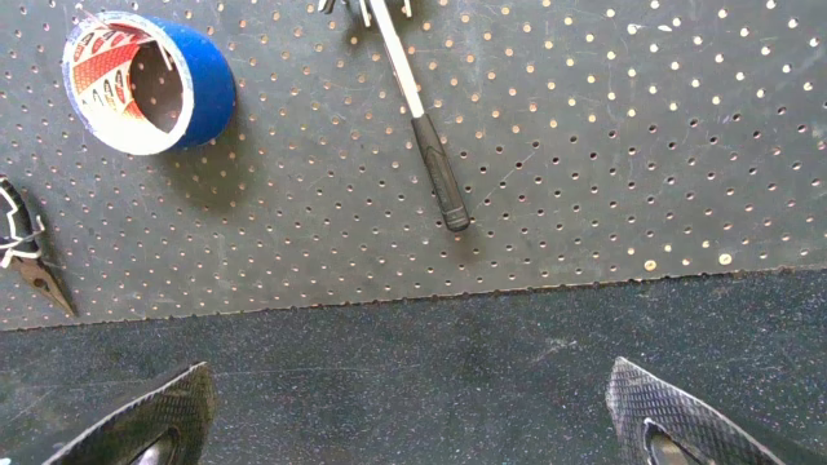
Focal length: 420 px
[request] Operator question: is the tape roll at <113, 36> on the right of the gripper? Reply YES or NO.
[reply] NO
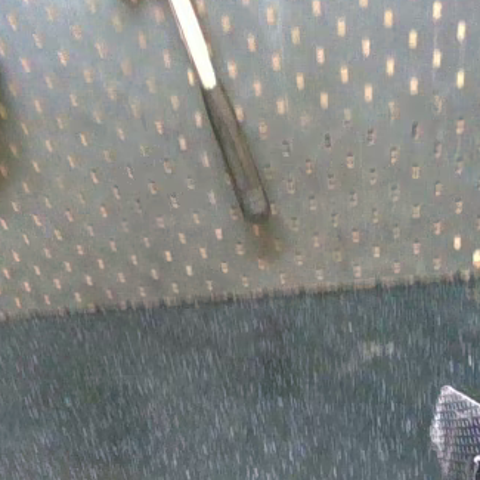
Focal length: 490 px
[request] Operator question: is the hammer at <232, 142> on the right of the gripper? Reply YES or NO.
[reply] YES
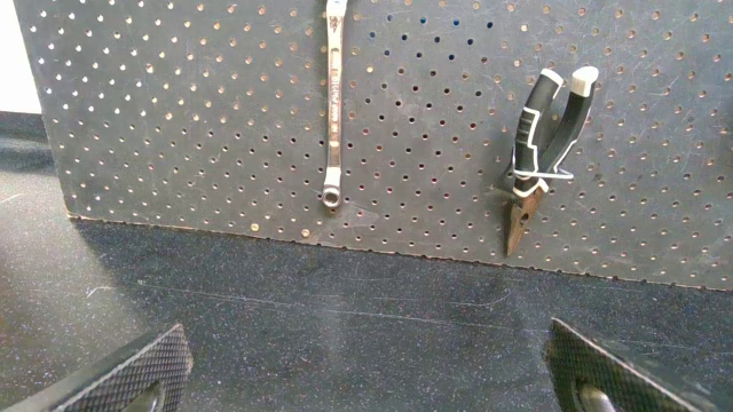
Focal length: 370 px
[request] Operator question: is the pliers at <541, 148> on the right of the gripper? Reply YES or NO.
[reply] YES
